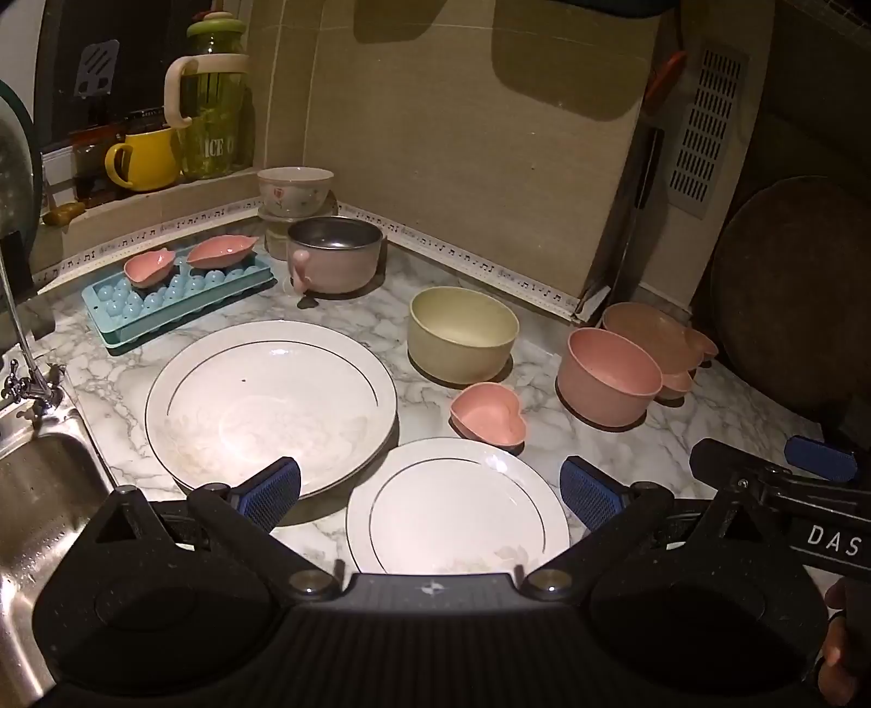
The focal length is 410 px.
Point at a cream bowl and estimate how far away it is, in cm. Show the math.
Position in the image: (461, 352)
Endpoints: (408, 320), (510, 351)
Span in the image = √((510 − 408)² + (351 − 320)²) = 107 px
Physical span ≈ 10.0 cm
Distance = focal length × physical span / span in the image = 410 × 10.0 / 107 = 38.3 cm
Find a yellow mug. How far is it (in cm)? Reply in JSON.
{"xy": [149, 156], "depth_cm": 38.5}
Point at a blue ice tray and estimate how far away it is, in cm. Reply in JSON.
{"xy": [122, 311], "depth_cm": 36.5}
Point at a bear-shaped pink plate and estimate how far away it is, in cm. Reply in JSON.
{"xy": [219, 251], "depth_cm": 45.4}
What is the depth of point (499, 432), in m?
0.36
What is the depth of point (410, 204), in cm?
52.3
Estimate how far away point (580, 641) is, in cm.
4.4
